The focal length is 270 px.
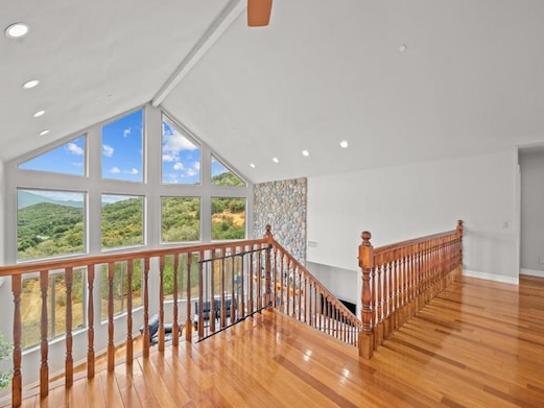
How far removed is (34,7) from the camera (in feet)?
6.17

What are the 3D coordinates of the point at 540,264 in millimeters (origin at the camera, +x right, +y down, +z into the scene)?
(4870, 1113, 5113)

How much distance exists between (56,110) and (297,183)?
5.75m

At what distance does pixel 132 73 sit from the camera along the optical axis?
13.2 ft

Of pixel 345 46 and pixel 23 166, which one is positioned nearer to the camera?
pixel 345 46

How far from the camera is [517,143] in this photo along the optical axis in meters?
4.49

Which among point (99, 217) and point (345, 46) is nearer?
point (345, 46)

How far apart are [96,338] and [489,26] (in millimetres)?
8101

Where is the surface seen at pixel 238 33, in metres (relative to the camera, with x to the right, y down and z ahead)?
(-0.49, -2.43, 3.89)

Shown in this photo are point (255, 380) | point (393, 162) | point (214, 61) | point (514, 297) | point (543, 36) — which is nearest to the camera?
point (255, 380)

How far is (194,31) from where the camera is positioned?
3615 mm

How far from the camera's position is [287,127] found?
5821mm

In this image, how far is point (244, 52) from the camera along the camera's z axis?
4246 mm

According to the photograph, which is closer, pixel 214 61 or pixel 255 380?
pixel 255 380

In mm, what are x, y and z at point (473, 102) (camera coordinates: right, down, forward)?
(2863, -1441, 4021)

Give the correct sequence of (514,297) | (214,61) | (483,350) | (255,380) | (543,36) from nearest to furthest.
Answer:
(255,380), (483,350), (543,36), (514,297), (214,61)

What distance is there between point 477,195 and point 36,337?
8.49 meters

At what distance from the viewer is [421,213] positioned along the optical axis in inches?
218

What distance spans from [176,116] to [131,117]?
112cm

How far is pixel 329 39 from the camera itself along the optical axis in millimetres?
3639

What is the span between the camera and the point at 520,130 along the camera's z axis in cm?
424

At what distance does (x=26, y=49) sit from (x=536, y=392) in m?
4.70

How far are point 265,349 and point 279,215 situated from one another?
6192 millimetres
